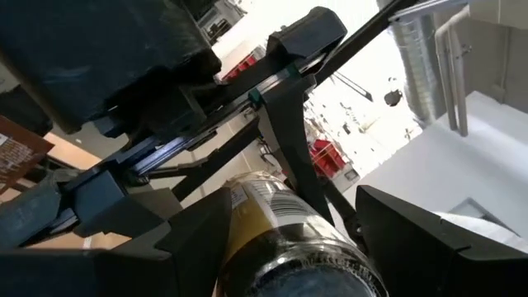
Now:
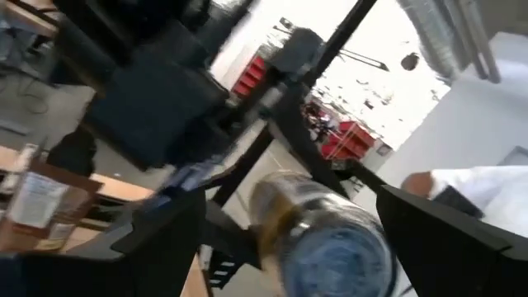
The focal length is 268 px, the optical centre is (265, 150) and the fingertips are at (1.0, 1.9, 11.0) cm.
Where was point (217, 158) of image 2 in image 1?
[188, 142]
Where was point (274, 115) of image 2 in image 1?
[267, 105]
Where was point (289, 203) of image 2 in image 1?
[265, 222]
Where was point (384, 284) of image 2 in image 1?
out of view
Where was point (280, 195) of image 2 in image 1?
[255, 206]
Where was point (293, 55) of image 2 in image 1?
[307, 36]
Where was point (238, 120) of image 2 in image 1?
[223, 104]
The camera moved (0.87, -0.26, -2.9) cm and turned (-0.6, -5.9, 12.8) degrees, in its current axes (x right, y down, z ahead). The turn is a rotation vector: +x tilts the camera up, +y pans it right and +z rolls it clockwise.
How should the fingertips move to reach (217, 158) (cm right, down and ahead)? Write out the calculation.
In image 1: (188, 142)
Lens distortion: small
Without the rotation = (188, 142) rotated by (0.6, 5.9, -12.8) degrees = (217, 153)
Shift in y = 153 − 158 = -5 px, too small to triangulate
Depth ≈ 16.7 cm
Right of the camera = (x − centre x) × depth / focal length = (217 − 265) × 16.7 / 268 = -3.0 cm
Down from the camera = (y − centre y) × depth / focal length = (158 − 150) × 16.7 / 268 = 0.5 cm
Offset = (right, down, depth) − fingertips = (-3.0, 0.5, 16.7) − (1.0, 1.9, 11.0) = (-4.0, -1.4, 5.7) cm
Would closing now pinch that exact spot? no
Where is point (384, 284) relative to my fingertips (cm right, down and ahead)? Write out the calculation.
In image 1: out of view, so can't triangulate
Depth ≈ 11.6 cm
Right of the camera = (x − centre x) × depth / focal length = (384 − 265) × 11.6 / 268 = 5.2 cm
Down from the camera = (y − centre y) × depth / focal length = (284 − 150) × 11.6 / 268 = 5.8 cm
Offset = (right, down, depth) − fingertips = (5.2, 5.8, 11.6) − (1.0, 1.9, 11.0) = (4.2, 3.9, 0.6) cm
Would closing now pinch that exact spot? no
